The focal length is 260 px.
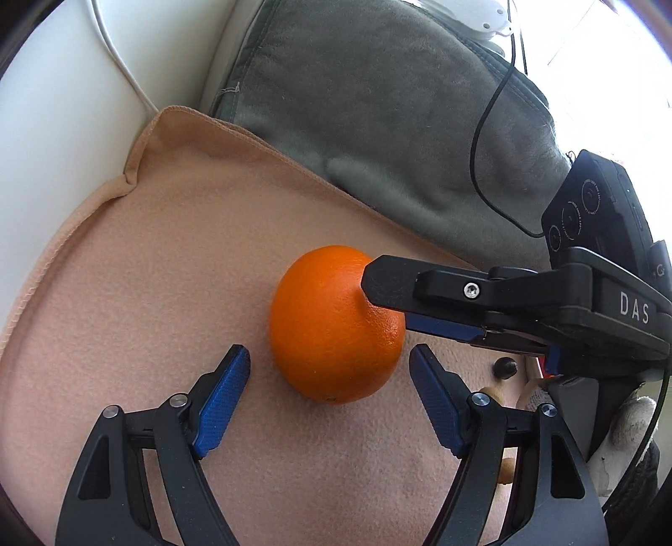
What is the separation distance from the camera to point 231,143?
160 millimetres

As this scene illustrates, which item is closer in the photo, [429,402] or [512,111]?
[429,402]

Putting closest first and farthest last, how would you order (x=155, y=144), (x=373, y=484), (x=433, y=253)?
1. (x=373, y=484)
2. (x=155, y=144)
3. (x=433, y=253)

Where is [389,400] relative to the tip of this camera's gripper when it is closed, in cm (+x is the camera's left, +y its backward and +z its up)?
(-3.5, -0.9, -3.7)

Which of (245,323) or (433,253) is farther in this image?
(433,253)

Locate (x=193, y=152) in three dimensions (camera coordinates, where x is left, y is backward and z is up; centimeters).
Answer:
(10.0, -15.1, 9.2)

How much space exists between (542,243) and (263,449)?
315mm

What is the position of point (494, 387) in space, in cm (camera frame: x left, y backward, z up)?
(-14.9, -18.7, -9.9)

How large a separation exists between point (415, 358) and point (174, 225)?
151 millimetres

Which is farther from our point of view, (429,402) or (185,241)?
(185,241)

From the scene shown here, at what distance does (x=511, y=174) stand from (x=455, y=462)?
24.0 cm

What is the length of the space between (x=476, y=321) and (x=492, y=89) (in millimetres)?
190

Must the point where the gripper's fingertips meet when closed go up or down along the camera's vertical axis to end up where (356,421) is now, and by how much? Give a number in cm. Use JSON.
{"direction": "down", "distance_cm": 4.1}

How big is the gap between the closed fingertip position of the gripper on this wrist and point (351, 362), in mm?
40

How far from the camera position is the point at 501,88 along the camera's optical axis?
4.72 inches

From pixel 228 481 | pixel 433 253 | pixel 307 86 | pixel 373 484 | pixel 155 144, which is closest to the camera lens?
pixel 228 481

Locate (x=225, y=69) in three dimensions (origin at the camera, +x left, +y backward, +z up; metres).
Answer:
(0.087, -0.147, 0.173)

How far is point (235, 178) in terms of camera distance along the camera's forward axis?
174 millimetres

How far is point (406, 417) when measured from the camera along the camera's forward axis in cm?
13.7

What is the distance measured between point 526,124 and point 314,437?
265mm

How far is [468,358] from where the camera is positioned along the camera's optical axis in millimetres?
195

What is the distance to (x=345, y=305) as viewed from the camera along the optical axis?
95 millimetres

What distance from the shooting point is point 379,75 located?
0.490ft

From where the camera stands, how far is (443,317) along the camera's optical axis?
7.7cm

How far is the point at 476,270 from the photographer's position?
0.882 feet

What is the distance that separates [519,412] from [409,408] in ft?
0.295

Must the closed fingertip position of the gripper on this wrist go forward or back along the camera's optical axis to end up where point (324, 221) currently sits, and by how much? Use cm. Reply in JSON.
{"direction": "forward", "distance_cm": 6.8}
